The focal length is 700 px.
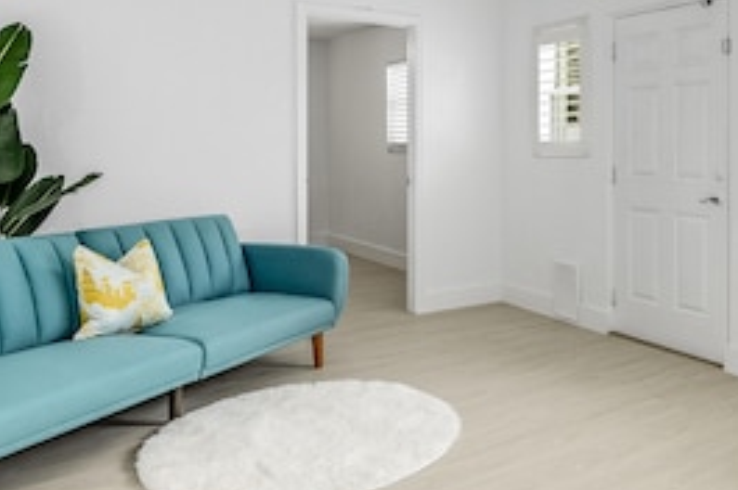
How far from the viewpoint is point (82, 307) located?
3.68 meters

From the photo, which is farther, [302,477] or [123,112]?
[123,112]

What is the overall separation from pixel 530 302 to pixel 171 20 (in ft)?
10.3

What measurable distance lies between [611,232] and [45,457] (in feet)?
10.4

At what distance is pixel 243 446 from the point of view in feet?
10.8

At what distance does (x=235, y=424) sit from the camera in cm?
351

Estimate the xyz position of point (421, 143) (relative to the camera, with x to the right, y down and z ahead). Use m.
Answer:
(0.43, -0.78, 5.37)

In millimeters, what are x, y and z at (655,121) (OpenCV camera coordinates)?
(1800, -767, 4087)

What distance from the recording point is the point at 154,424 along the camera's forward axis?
372 cm

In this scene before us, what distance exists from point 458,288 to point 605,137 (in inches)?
69.1

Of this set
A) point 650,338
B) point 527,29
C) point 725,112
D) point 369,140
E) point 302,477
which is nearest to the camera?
point 302,477

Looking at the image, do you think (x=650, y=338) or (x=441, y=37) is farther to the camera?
(x=441, y=37)

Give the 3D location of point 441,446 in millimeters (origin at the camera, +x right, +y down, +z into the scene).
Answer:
(346, 836, 3134)

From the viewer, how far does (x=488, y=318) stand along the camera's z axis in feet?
17.2

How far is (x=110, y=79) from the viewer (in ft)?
14.9

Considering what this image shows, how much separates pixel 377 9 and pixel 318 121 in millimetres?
3493

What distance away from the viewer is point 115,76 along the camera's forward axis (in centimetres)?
457

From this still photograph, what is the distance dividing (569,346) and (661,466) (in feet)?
5.61

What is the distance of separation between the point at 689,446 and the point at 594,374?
103 cm

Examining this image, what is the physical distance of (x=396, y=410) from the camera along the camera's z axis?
3.54 meters

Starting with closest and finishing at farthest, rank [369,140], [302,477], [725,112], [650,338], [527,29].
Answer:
[302,477] → [725,112] → [650,338] → [527,29] → [369,140]

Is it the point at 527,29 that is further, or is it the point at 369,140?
the point at 369,140

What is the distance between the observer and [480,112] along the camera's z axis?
557 centimetres
